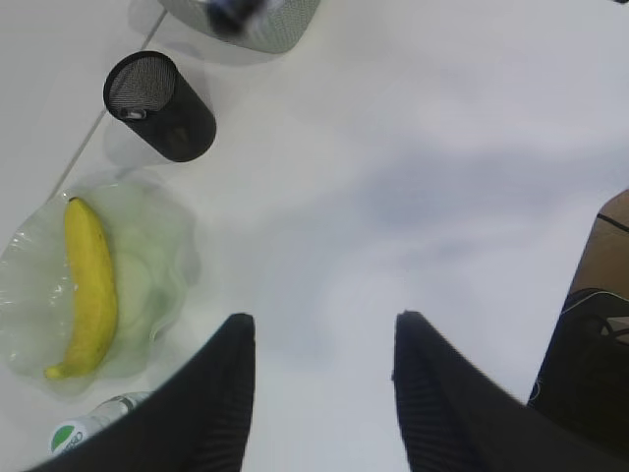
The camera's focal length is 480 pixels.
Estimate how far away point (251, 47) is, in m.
0.59
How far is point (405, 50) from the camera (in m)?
0.56
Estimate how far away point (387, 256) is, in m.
0.50
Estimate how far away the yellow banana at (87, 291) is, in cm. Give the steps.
Real span ≈ 16.9 cm
Edge pixels: (77, 375), (97, 216)
Span in the image = √((97 − 77)² + (375 − 216)²) = 160 px
Distance from the camera = focal length × real span ÷ span in the image = 480 × 16.9 ÷ 160 = 50.7 cm
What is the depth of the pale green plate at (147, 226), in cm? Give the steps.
Real span ≈ 19.8 cm
Edge pixels: (95, 187), (95, 377)
Span in the image = 377 − 187 = 190 px
Distance from the camera = focal length × real span ÷ span in the image = 480 × 19.8 ÷ 190 = 50.0 cm
